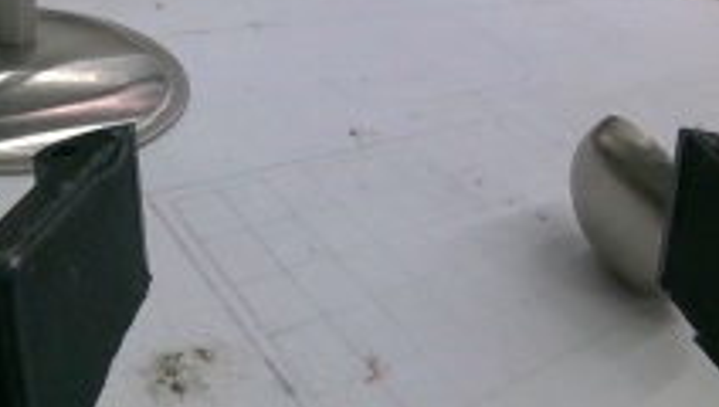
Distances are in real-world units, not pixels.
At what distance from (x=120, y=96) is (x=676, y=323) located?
0.770ft

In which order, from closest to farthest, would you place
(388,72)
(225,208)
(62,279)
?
(62,279), (225,208), (388,72)

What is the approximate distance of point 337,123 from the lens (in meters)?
0.337

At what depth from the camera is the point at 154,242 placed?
24.6 cm

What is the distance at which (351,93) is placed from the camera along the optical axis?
0.366m

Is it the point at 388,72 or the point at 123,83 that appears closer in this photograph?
the point at 123,83

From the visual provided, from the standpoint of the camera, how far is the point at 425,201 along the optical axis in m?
0.300

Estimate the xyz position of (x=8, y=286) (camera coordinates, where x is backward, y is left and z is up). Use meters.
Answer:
(-0.066, 0.032, -0.007)

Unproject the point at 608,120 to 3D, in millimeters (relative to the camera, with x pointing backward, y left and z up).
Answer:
(-275, -92, 31)

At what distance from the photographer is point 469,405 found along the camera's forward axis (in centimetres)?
21.9

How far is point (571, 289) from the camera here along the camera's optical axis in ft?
0.897

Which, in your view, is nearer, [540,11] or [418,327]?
[418,327]

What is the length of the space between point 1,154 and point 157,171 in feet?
0.183

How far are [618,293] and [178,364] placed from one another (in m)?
0.161

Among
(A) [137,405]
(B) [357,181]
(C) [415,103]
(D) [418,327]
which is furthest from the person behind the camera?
(C) [415,103]

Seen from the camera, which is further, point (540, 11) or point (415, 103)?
point (540, 11)

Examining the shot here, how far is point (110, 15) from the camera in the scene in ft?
1.258

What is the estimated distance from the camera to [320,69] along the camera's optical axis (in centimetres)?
38.1

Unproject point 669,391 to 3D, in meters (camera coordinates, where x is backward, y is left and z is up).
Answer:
(-0.241, -0.098, -0.059)

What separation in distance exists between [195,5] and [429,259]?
234mm

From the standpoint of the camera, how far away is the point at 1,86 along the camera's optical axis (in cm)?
28.7

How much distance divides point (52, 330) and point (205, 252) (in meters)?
0.174

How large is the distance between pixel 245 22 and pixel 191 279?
0.217 meters
